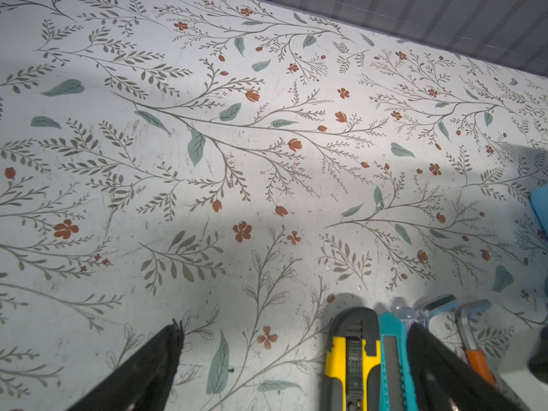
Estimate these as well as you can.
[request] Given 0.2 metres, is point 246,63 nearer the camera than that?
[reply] no
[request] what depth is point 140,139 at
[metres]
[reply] It's roughly 0.224 metres from the lens.
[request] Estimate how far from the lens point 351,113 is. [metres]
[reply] It's 0.277 metres away.
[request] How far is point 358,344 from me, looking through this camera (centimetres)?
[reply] Depth: 16.2 centimetres.
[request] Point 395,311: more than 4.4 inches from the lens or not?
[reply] yes
